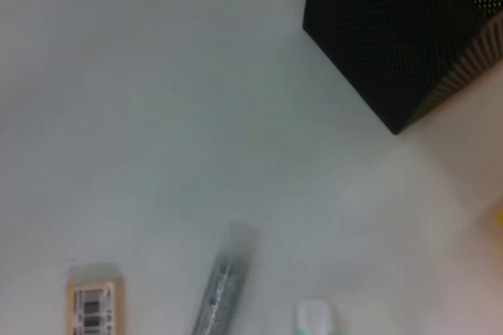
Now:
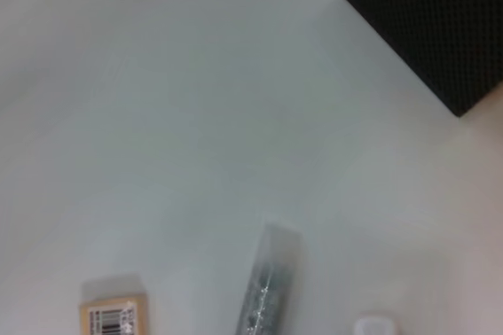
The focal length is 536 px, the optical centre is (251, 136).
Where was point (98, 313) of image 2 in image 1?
[81, 292]
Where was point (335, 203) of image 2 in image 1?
[288, 205]
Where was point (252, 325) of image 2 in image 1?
[213, 304]
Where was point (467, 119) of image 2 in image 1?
[403, 138]
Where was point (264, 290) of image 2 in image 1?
[224, 276]
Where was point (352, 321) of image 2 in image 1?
[298, 305]
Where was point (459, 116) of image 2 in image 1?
[396, 135]
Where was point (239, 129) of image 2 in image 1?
[210, 140]
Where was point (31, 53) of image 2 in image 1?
[32, 68]
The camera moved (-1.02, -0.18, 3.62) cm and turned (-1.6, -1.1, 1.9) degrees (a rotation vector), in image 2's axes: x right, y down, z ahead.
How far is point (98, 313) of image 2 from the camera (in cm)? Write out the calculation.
In image 1: (81, 292)
Lens distortion: small
Without the rotation = (81, 292) rotated by (1.6, 1.1, -1.9) degrees = (98, 280)
Parallax in y = 280 − 313 = -33 px
Pixels from centre = 280 − 136 = 144 px
Depth = (focal length × move down − pixels from centre × move ahead) ÷ parallax = (536 × (-0.18) − 144 × 3.62) ÷ (-33) = (-96.48 − 521.28) ÷ (-33) = -617.76 ÷ (-33) = 18.7 cm
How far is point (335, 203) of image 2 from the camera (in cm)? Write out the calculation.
In image 1: (288, 205)
Lens distortion: small
Without the rotation = (288, 205) rotated by (1.6, 1.1, -1.9) degrees = (300, 189)
Parallax in x = 300 − 335 = -35 px
Pixels from centre = 300 − 251 = 49 px
Depth = (focal length × move right − pixels from centre × move ahead) ÷ parallax = (536 × (-1.02) − 49 × 3.62) ÷ (-35) = (-546.72 − 177.38) ÷ (-35) = -724.1 ÷ (-35) = 20.7 cm
